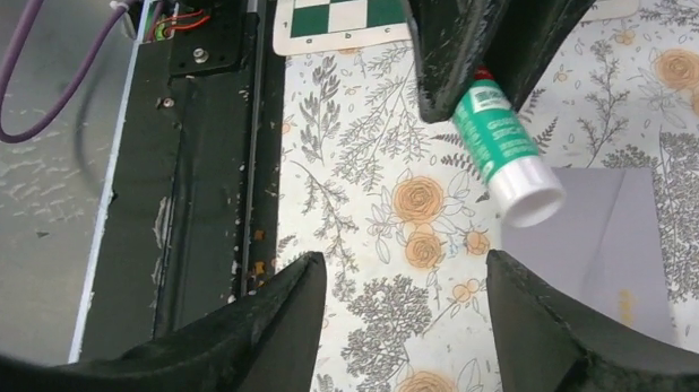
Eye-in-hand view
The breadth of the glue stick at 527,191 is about 1.7 cm.
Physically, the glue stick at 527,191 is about 4.8 cm in length.
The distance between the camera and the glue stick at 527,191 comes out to 13.3 cm.
